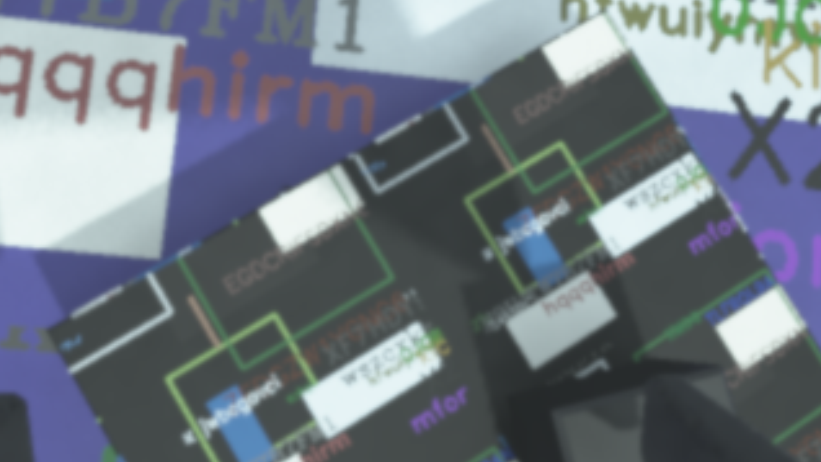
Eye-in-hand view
The box at (401, 455): offset from the fingertips, in the hand frame? [centimetres] No need to be exact.
=> Approximately 1cm to the right, 3cm down and 3cm forward.
State the lateral offset of pixel (47, 112) with respect to the gripper tips. [centimetres] No need to be exact.
=> Approximately 7cm to the left.
depth from camera for pixel (47, 112)
[centimetres] No need to be exact.
=> Looks like 20cm.
